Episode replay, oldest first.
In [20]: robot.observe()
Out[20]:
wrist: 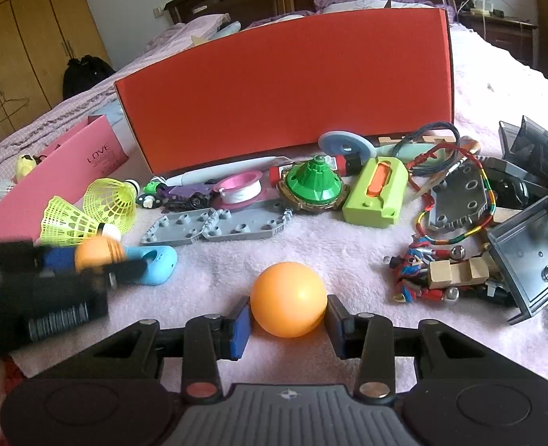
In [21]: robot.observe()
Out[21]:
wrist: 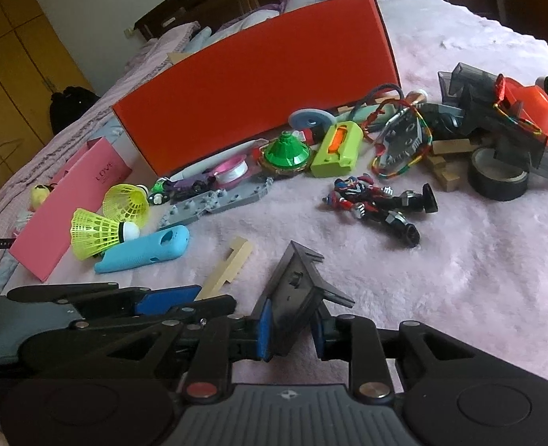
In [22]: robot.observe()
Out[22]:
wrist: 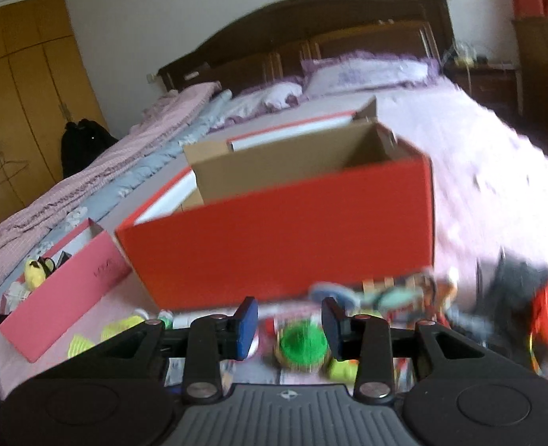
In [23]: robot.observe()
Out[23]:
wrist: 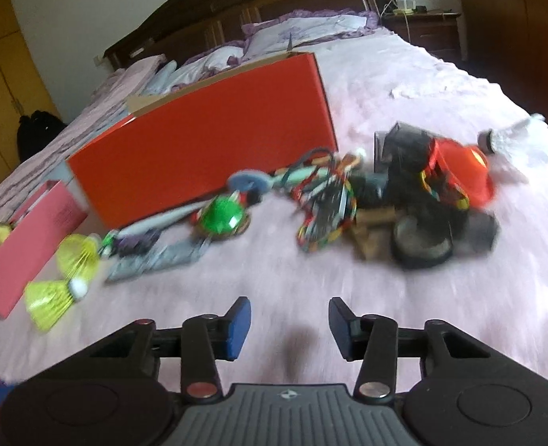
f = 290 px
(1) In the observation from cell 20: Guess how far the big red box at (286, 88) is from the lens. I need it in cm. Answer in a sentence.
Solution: The depth is 24.6 centimeters.
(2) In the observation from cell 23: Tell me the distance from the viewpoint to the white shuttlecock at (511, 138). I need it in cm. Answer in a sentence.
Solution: The white shuttlecock at (511, 138) sits about 20.9 centimeters away.
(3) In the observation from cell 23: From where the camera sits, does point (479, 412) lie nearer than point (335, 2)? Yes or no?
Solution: yes
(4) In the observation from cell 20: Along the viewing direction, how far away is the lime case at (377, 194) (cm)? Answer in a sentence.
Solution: That's 20.1 centimeters.
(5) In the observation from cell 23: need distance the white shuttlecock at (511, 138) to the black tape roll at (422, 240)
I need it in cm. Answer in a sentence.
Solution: The distance is about 15.5 centimeters.
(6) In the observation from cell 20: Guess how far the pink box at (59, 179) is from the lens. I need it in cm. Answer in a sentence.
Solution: That's 38.0 centimeters.
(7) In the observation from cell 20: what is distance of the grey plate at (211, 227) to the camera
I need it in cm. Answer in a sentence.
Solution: It's 23.1 centimeters away.
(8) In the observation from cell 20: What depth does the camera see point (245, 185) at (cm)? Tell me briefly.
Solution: Depth: 24.5 centimeters.
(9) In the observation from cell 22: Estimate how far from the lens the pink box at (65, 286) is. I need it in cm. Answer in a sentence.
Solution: It's roughly 39.9 centimeters from the lens.
